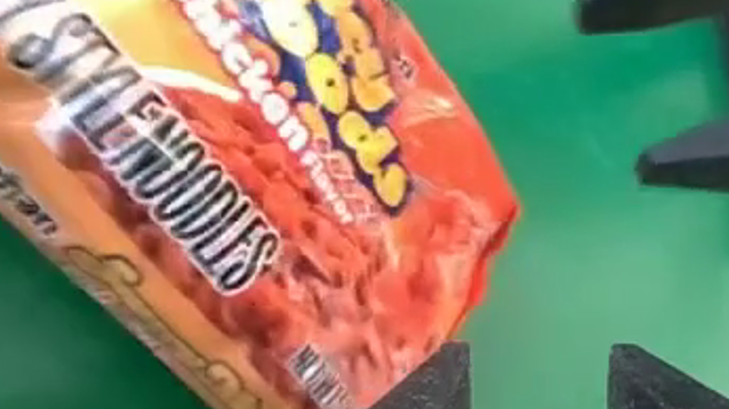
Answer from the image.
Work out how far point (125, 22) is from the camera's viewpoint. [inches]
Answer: From where the picture was taken, point (125, 22) is about 4.8 in away.
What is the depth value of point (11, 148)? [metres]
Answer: Point (11, 148) is at a depth of 0.114 m.
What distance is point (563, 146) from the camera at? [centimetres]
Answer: Seen from the camera, point (563, 146) lies at a depth of 27.0 cm.
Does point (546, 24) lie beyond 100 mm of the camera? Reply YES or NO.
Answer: YES.
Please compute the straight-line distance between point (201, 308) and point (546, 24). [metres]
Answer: The straight-line distance between point (201, 308) and point (546, 24) is 0.209 m.
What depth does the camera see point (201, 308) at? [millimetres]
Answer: The depth of point (201, 308) is 125 mm.
